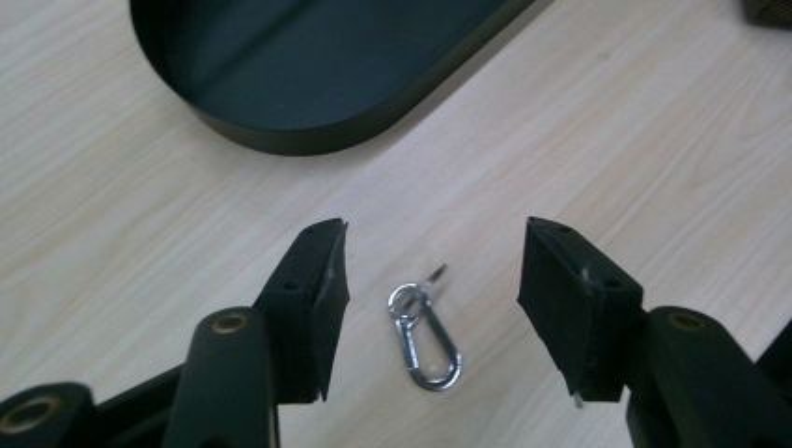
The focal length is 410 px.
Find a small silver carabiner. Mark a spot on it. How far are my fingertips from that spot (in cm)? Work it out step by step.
Where the fingertips would meet: pixel (432, 247), depth ≈ 11.2 cm
Small silver carabiner: pixel (411, 294), depth ≈ 18.6 cm
Ahead = object depth - fingertip depth = 18.6 - 11.2 = 7.4 cm
Right of the fingertips ≈ -0.3 cm
Down from the fingertips ≈ 2.6 cm
Total distance = sqrt(ahead^2 + right^2 + down^2) = sqrt(7.4^2 + (-0.3)^2 + 2.6^2) = 7.8 cm
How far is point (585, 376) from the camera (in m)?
0.08
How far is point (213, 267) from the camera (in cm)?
18.8
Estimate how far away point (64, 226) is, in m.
0.19
